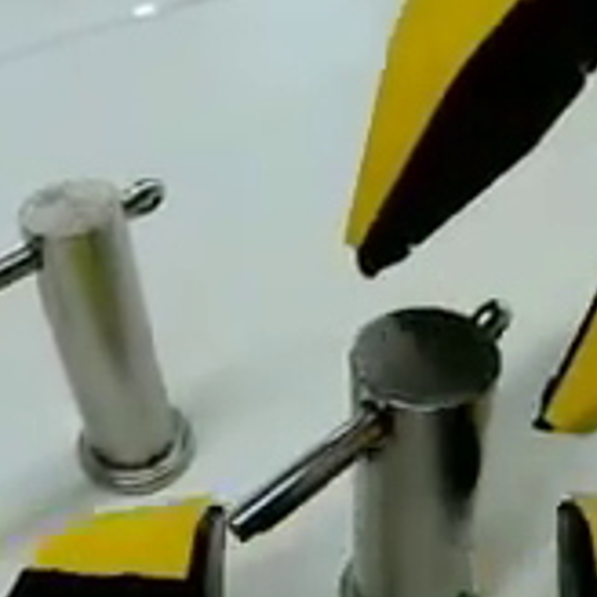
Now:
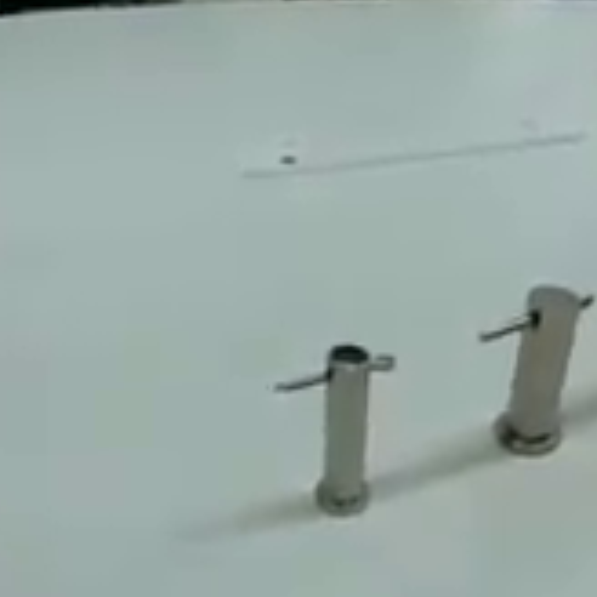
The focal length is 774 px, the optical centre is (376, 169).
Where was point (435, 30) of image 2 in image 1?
out of view
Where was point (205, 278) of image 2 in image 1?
out of view
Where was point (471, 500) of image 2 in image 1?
out of view
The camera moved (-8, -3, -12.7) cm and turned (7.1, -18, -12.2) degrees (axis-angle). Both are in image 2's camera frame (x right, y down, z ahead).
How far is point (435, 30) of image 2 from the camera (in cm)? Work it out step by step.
Same point in image 1: out of view, so can't triangulate
Depth ≈ 98.3 cm
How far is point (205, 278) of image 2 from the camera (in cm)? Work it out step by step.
Same point in image 1: out of view, so can't triangulate
Depth ≈ 38.4 cm
